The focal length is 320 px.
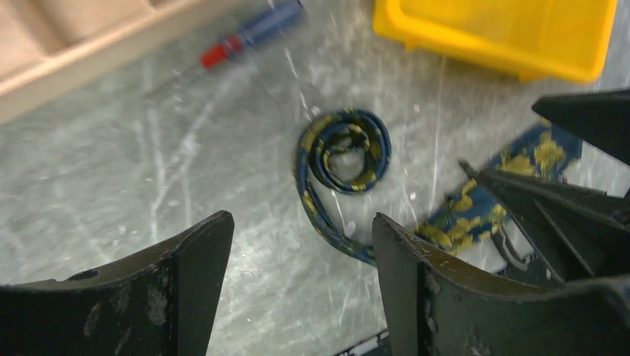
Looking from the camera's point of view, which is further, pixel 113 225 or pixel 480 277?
pixel 113 225

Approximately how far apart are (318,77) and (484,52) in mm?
152

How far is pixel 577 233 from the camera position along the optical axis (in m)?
0.17

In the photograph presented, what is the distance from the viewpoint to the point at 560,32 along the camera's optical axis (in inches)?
14.05

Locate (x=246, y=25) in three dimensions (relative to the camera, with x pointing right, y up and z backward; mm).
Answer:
(-58, 132, -272)

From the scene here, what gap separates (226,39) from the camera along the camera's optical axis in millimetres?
282

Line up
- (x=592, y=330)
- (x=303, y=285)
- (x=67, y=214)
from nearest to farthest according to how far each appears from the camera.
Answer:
(x=592, y=330)
(x=67, y=214)
(x=303, y=285)

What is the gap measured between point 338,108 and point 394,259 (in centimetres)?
23.3

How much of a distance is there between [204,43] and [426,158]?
0.25 m

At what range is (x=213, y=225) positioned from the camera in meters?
0.12

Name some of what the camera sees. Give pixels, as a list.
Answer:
- loose coil (345, 151)

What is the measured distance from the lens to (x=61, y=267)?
270 mm

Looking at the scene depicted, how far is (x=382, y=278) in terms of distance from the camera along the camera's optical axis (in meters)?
0.12

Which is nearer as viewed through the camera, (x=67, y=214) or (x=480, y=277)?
(x=480, y=277)

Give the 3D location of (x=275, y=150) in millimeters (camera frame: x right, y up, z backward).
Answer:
(-36, 29, -307)

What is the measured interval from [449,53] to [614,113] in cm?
17.5

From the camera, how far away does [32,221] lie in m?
0.26

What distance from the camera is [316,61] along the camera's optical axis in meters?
0.31
